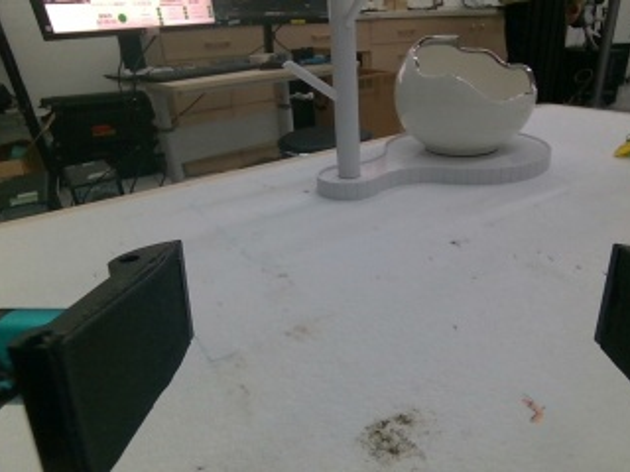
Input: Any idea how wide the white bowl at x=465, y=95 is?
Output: around 12.6 cm
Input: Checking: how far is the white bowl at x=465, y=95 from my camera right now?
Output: around 36.9 cm
